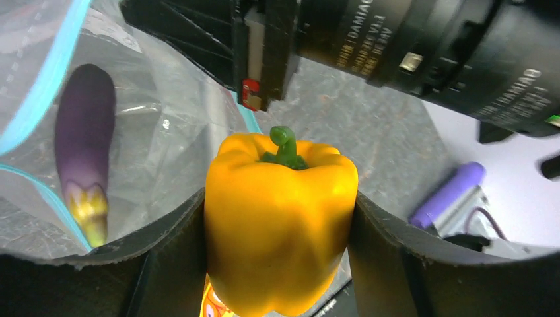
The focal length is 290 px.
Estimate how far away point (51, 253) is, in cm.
27.4
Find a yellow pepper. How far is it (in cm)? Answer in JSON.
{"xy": [280, 201], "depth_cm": 10.2}
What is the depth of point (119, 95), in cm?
33.6
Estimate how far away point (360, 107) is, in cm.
52.4
